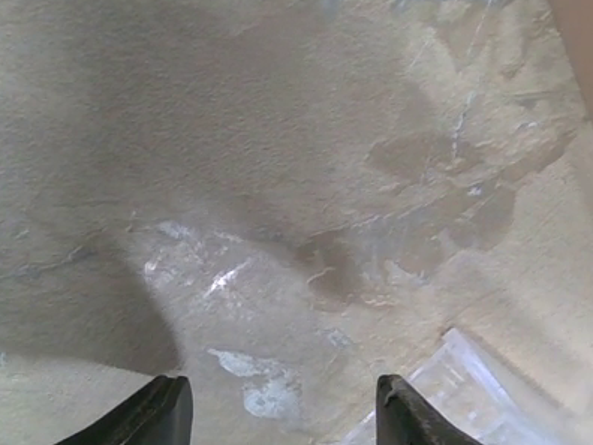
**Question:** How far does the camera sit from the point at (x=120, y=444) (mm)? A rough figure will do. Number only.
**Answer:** 95

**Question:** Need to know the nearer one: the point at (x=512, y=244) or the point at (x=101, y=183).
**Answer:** point at (x=101, y=183)

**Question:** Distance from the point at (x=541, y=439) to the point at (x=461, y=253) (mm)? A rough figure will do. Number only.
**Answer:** 103

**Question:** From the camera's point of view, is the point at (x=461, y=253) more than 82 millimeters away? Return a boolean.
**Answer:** true

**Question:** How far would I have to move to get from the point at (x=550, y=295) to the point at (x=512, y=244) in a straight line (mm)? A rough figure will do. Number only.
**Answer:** 28

